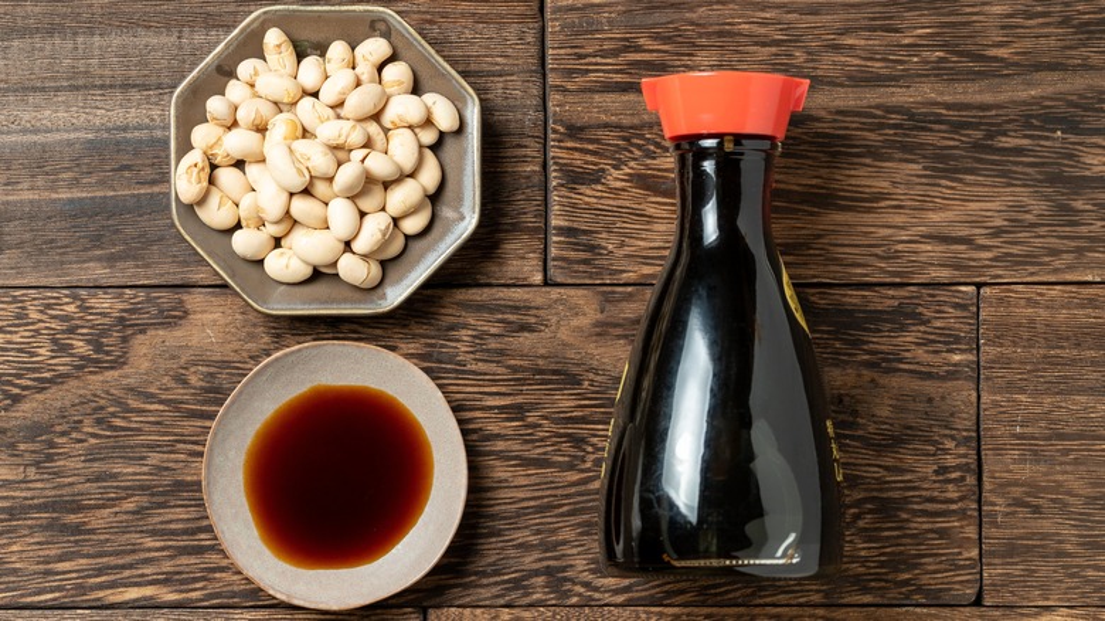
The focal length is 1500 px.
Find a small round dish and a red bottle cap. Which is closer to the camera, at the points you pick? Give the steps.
Small round dish: at (274, 396), depth ~ 43.3 cm
Red bottle cap: at (724, 102), depth ~ 38.9 cm
Comparison: 38.9 < 43.3
Closer: red bottle cap
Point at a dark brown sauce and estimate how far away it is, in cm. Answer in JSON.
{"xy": [337, 477], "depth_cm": 43.4}
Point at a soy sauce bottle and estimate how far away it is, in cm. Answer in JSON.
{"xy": [723, 362], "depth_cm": 39.1}
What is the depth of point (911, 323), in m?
0.44
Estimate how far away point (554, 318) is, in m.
0.44
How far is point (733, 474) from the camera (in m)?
0.39
